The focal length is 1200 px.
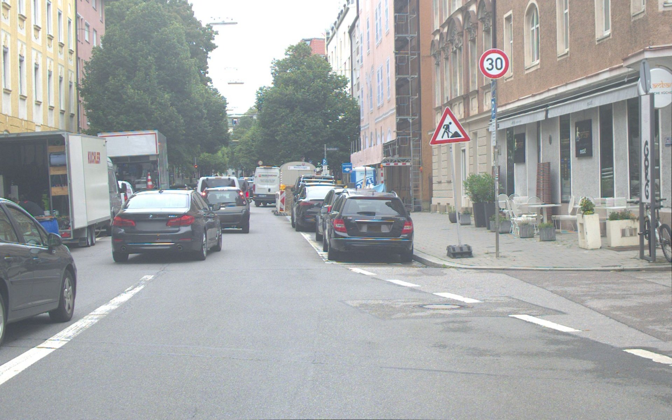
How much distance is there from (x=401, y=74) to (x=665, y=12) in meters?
37.5

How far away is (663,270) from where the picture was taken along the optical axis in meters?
20.2

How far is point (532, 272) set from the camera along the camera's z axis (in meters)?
20.8

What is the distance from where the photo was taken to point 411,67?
67504 mm

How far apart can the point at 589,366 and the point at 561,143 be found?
79.7ft

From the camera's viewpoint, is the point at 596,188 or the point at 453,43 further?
the point at 453,43

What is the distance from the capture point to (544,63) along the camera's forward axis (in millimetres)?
36623

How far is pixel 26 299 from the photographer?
11.8 m

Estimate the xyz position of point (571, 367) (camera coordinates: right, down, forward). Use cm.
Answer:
(203, 138, 1027)

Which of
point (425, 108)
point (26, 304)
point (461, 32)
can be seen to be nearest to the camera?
point (26, 304)

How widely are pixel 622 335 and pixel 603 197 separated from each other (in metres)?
17.9

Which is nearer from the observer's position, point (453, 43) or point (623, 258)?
point (623, 258)

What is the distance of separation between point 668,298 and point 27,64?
44.6m

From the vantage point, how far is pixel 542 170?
36.7 metres

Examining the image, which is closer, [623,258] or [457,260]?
[623,258]

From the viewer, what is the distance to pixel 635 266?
20.9 meters

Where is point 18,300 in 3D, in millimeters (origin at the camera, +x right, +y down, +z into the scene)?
(-3013, 900, 11470)

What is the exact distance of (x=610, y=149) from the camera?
28.9 m

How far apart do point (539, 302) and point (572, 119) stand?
59.0ft

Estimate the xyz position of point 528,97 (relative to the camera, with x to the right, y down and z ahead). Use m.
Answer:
(6.17, -3.39, 38.01)

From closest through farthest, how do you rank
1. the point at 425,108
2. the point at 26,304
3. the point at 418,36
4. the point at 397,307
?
the point at 26,304 < the point at 397,307 < the point at 418,36 < the point at 425,108

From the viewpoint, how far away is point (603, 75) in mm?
29067

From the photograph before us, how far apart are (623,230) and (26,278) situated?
50.0 ft
